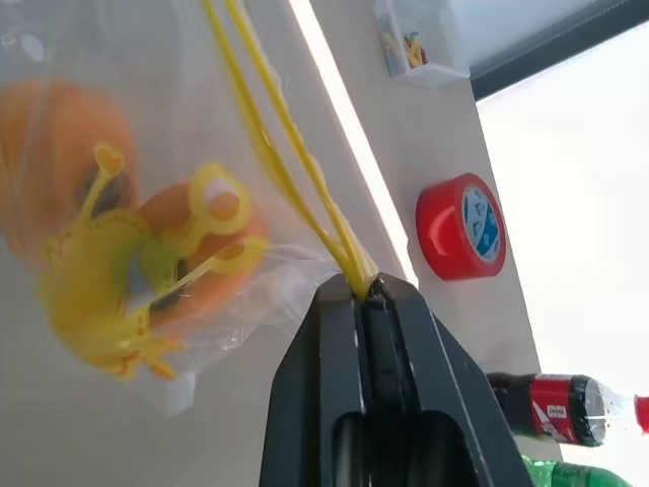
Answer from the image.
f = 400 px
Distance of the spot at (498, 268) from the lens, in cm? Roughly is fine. 43 cm.
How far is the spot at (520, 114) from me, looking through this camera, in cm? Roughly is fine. 79 cm.
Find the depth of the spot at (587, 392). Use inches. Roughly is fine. 14 in.
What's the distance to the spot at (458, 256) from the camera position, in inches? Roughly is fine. 16 in.
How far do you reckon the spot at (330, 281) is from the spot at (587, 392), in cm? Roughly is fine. 37 cm.
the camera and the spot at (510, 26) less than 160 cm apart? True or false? True.
